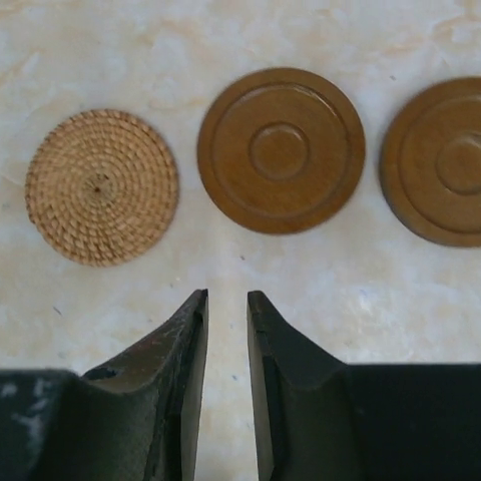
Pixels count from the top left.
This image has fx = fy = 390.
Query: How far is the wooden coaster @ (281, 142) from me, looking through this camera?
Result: 25.8 cm
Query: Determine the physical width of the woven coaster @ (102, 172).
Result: 10.6 cm
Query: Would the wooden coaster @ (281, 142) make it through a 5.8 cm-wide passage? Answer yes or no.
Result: no
